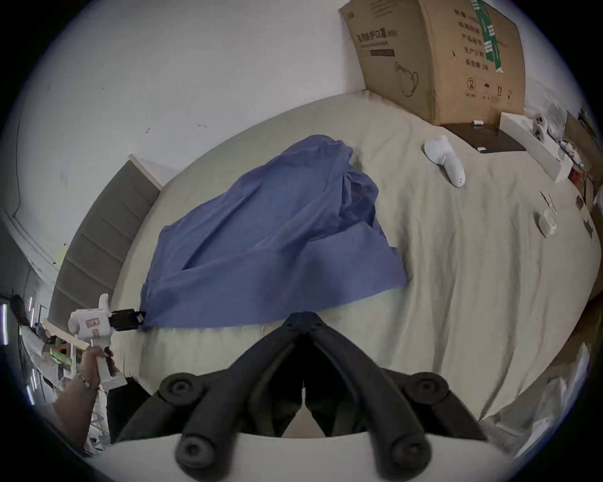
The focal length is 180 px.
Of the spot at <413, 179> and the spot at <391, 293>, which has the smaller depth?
I'd say the spot at <391, 293>.

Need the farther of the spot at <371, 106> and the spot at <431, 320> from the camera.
the spot at <371, 106>

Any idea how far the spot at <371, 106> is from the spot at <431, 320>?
693 mm

